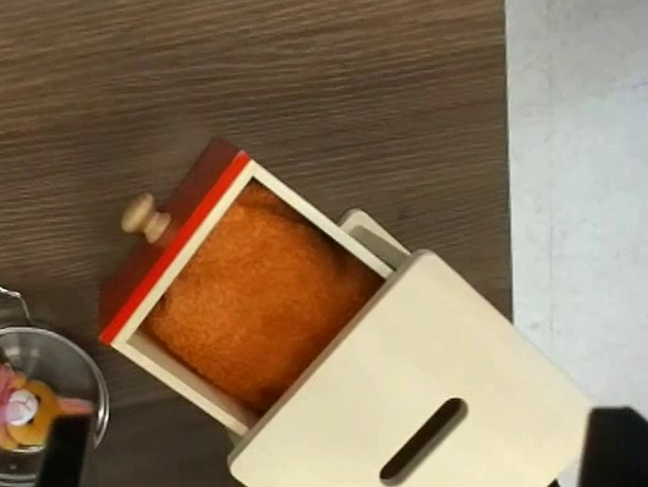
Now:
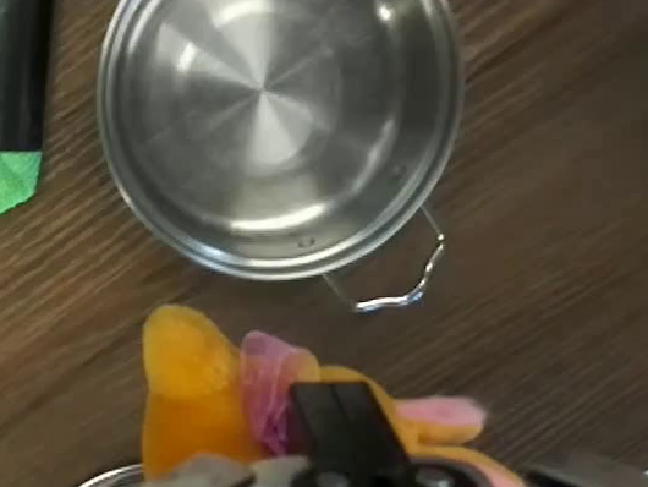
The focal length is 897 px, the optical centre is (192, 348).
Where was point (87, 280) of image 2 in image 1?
out of view
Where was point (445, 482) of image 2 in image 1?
on the gripper
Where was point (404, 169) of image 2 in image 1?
hidden
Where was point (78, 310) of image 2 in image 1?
out of view
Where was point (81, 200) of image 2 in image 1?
out of view
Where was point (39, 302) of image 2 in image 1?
out of view
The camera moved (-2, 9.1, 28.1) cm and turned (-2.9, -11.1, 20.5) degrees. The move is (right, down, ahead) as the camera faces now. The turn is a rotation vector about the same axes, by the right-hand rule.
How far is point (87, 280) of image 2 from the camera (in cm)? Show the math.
In image 1: out of view, so can't triangulate
Depth ≈ 27.4 cm
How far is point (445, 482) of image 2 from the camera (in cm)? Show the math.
In image 1: it moves with the camera, so can't triangulate
Depth ≈ 12.7 cm
